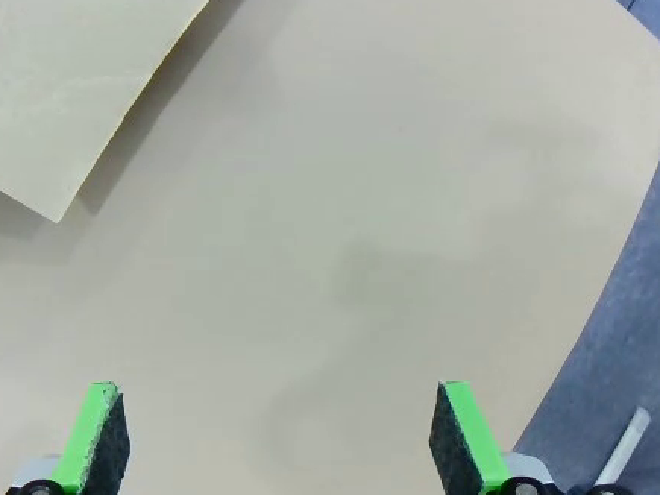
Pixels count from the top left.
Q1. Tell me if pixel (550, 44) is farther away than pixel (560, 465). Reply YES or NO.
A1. NO

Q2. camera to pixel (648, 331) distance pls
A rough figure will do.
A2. 133 cm

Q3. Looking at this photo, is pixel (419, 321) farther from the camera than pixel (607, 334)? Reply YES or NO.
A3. NO

